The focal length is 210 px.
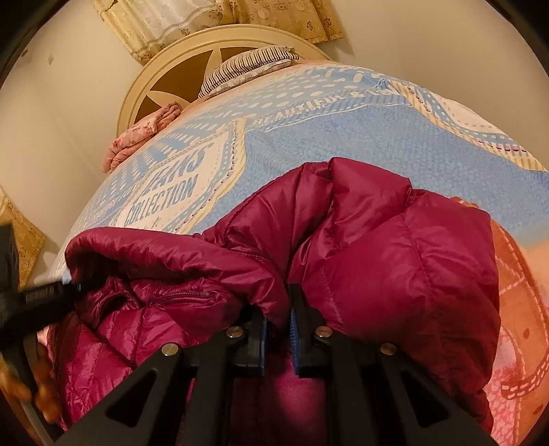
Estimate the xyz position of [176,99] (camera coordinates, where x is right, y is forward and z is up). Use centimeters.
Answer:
(-70.1, 114.4, 97.4)

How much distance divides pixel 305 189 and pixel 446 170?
0.400 feet

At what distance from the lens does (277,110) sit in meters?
0.32

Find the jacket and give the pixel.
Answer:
[394,260]

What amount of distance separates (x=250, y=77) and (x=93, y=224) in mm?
958

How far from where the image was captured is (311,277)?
4.12 inches

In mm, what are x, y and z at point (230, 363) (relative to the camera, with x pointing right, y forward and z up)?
(-15, 61, -42)

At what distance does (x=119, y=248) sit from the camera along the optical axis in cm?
10.6

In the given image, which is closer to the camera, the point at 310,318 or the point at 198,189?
the point at 310,318

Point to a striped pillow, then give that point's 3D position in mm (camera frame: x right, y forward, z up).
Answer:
(247,65), at (-151, 840, 907)

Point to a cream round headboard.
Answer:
[192, 58]

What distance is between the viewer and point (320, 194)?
0.366 ft

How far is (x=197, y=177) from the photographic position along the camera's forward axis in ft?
0.85

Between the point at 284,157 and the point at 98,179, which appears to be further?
the point at 98,179

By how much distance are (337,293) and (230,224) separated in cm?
7.1

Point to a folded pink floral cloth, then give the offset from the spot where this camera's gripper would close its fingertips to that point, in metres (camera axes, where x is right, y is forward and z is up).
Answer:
(144, 134), offset (-0.707, 0.748, 0.588)

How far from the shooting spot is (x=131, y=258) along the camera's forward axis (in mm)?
108

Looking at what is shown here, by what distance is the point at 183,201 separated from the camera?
23.4 cm

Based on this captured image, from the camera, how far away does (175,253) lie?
0.10 m

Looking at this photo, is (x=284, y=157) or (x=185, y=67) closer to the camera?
(x=284, y=157)
